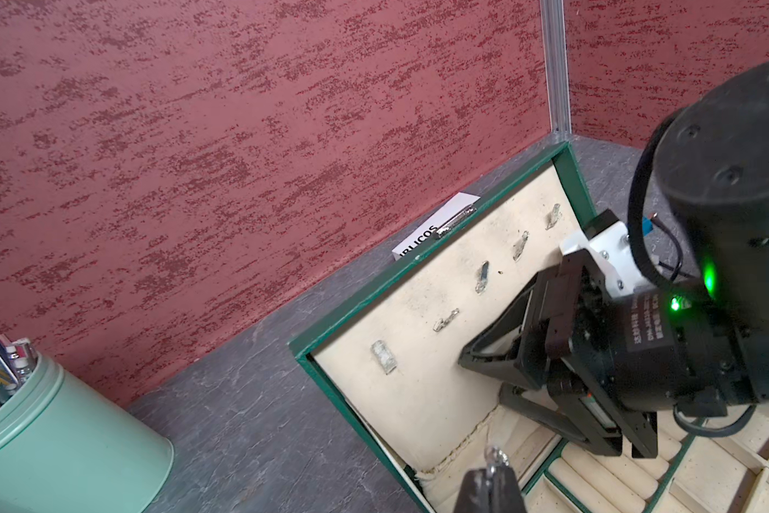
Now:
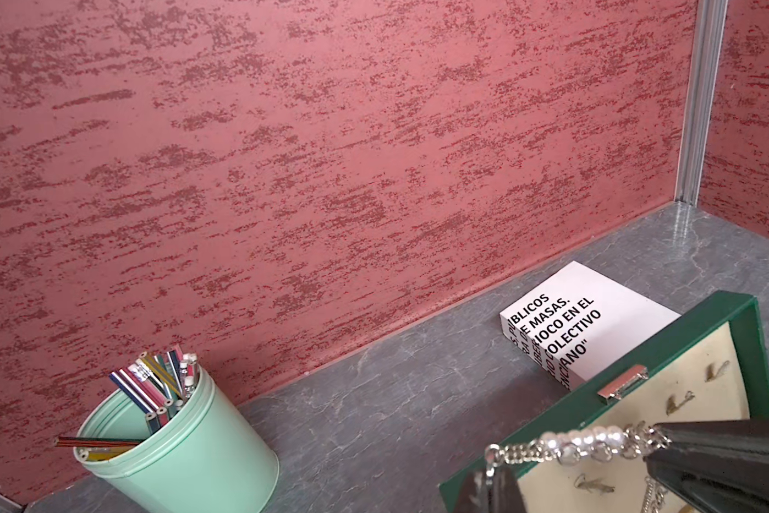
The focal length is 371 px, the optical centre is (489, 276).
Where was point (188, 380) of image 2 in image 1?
[20, 362]
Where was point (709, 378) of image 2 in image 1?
[549, 226]
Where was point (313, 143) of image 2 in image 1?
[139, 96]
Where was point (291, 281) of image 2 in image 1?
[152, 259]
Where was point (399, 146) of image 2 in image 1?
[247, 94]
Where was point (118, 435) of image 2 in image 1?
out of view
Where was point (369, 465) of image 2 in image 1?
[274, 418]
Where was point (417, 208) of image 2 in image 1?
[286, 161]
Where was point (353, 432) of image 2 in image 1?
[254, 396]
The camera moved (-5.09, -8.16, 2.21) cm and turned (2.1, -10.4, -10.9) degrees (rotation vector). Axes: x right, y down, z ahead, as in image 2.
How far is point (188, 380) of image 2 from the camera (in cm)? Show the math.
Same point in image 1: (20, 362)
Lens distortion: small
Without the rotation = (20, 362) rotated by (-2.1, 10.4, 10.9) degrees = (155, 291)
Shift in y = 291 - 380 = -89 px
Pixels from centre = 291 - 276 = 15 px
Depth = (focal length * move down - pixels from centre * move ahead) / shift = (371 * (-8.16) - 15 * 2.21) / (-89) = (-3027.36 - 33.15) / (-89) = -3060.51 / (-89) = 34.4 cm
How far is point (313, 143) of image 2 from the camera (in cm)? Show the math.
Same point in image 1: (139, 96)
Lens distortion: small, but non-square pixels can throw off triangulation
Depth by eye: about 45.8 cm
